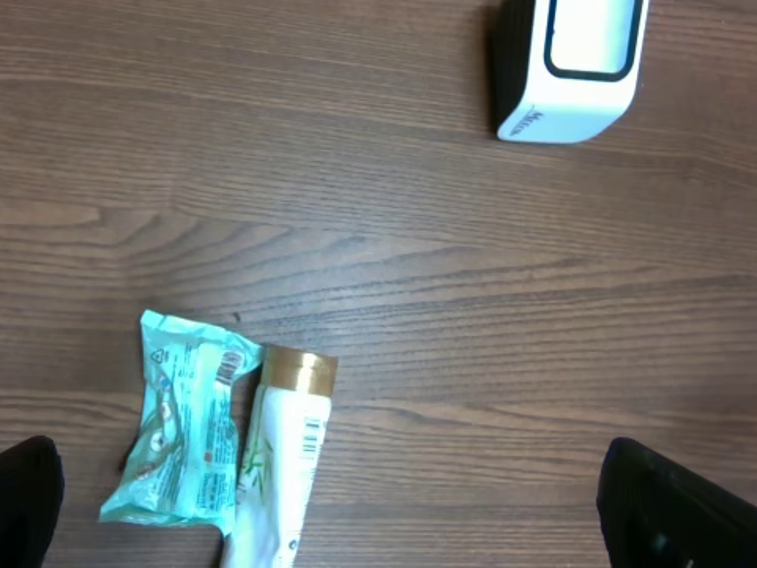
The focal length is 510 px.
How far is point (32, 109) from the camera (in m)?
0.344
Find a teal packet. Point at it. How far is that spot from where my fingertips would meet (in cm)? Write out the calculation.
Where the fingertips would meet: pixel (318, 467), depth ≈ 9.5 cm
Teal packet: pixel (174, 491), depth ≈ 30.4 cm
Forward = object depth − fingertip depth = 30.4 − 9.5 = 20.9 cm
Right of the fingertips ≈ -8.8 cm
Down from the fingertips ≈ 8.9 cm
Total distance = √(forward² + right² + down²) = √(20.9² + (-8.8)² + 8.9²) = 24.4 cm
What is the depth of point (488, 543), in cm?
37.2
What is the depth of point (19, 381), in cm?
32.3
